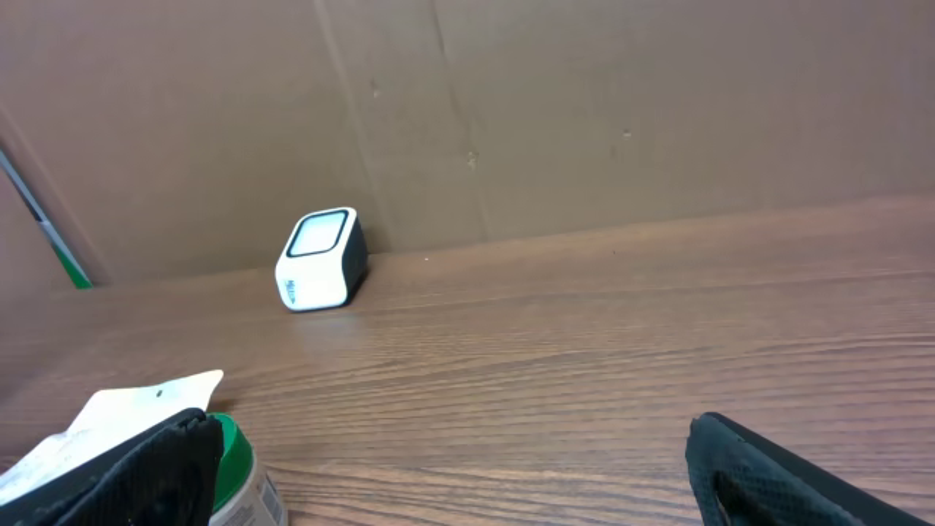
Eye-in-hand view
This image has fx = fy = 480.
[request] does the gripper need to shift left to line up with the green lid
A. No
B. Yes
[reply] B
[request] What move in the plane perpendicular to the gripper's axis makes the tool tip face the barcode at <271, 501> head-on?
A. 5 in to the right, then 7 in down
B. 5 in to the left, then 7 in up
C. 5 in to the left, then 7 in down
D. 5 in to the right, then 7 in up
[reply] C
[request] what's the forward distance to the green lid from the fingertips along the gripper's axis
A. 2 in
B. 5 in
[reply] B
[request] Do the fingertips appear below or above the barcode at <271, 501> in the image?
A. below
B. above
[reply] B
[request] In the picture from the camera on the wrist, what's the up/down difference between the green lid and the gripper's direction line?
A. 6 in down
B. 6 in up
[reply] A
